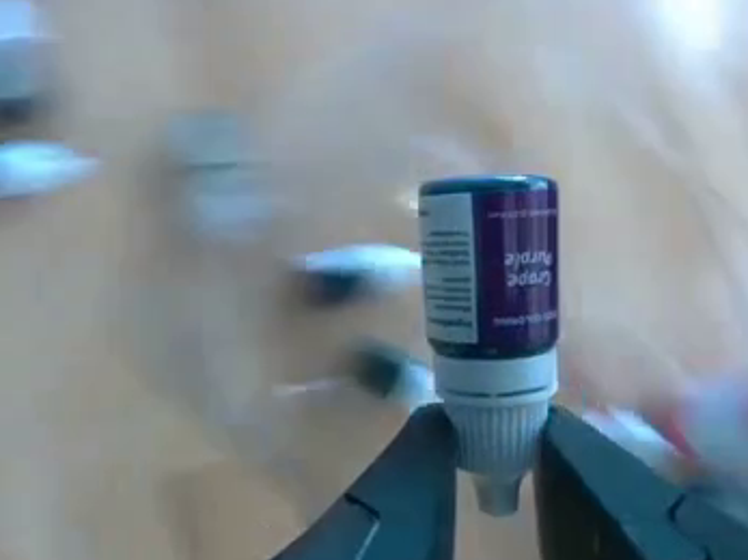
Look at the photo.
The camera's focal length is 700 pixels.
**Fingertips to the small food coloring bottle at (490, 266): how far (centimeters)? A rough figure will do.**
Estimated at 3 cm.

